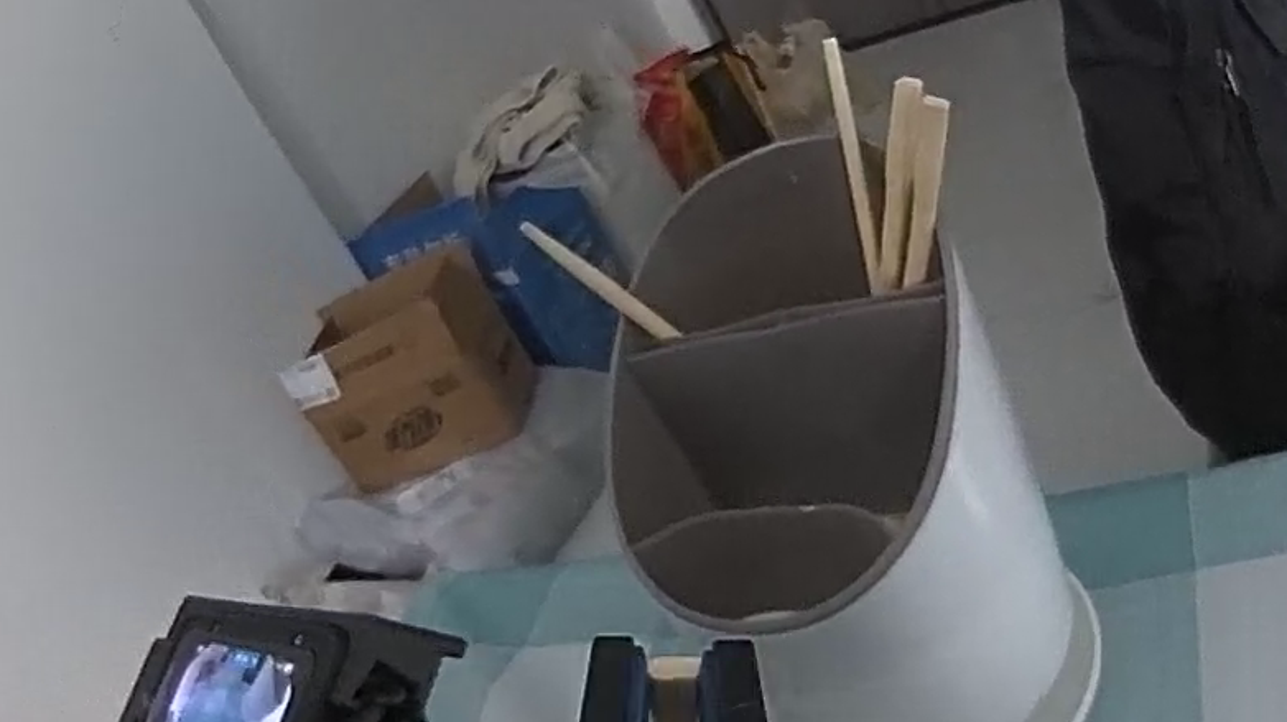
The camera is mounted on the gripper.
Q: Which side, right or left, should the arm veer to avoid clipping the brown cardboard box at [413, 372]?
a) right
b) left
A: a
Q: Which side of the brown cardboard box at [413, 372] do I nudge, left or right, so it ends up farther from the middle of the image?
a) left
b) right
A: b
